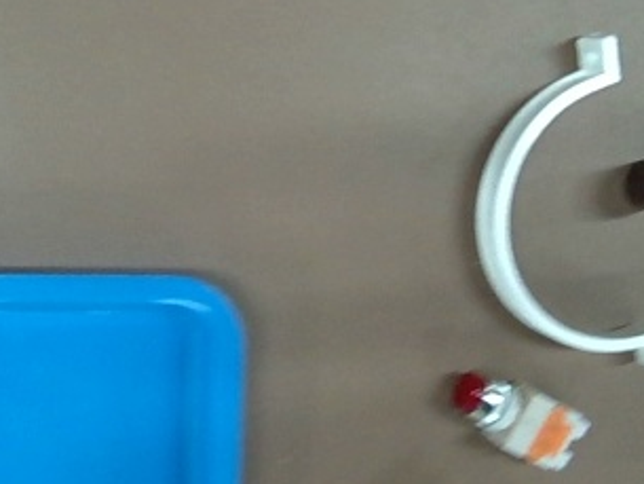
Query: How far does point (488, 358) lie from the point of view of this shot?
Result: About 49 cm.
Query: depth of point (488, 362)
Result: About 49 cm.
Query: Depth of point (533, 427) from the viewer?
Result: About 48 cm.
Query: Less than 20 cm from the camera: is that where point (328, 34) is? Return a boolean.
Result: False
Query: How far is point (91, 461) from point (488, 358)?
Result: About 24 cm.
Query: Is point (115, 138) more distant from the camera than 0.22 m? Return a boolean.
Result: True
